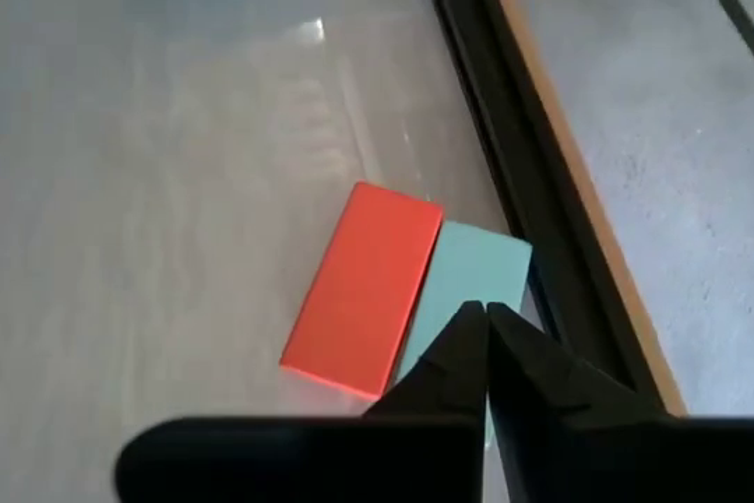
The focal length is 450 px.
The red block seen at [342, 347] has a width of 3 centimeters.
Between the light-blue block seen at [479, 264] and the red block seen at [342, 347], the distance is 5 centimeters.
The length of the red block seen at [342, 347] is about 6 centimeters.
